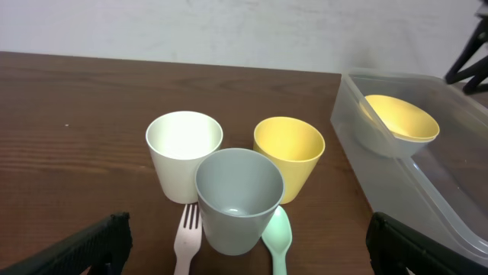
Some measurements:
Prompt: To get the container at pixel <425, 187> out of the picture by the longest sideways route, do I slide it right or left?
Response: Left.

Prompt: Is a small rightward camera yaw a good way to centre the container at pixel <425, 187>?
Response: Yes.

